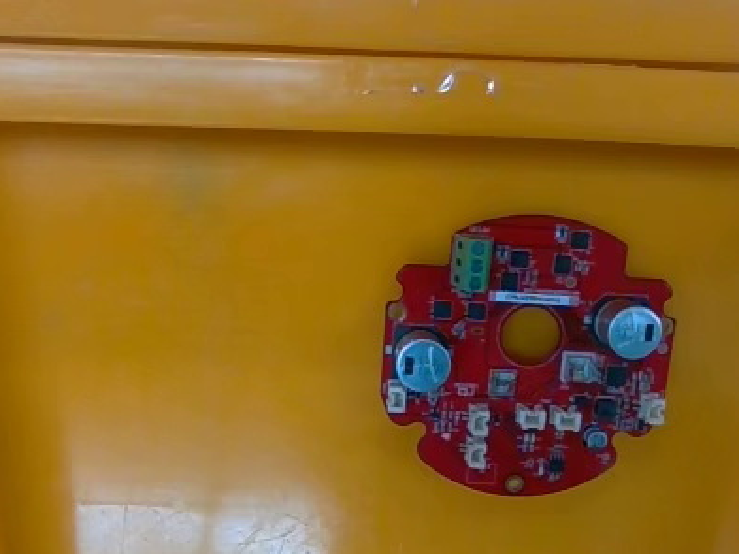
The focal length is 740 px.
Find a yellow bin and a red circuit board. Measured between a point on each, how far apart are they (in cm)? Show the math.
Yellow bin: pixel (200, 95), depth ≈ 15.0 cm
Red circuit board: pixel (492, 423), depth ≈ 23.7 cm
Offset in the image plane ≈ 10.5 cm
Depth offset = 23.7 − 15.0 = 8.7 cm
Straight-line distance = √(offset in the image plane² + depth offset²) = √(10.5² + 8.7²) = 13.6 cm
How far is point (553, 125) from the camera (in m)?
0.153
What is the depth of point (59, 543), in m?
0.269
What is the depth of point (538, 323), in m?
0.233
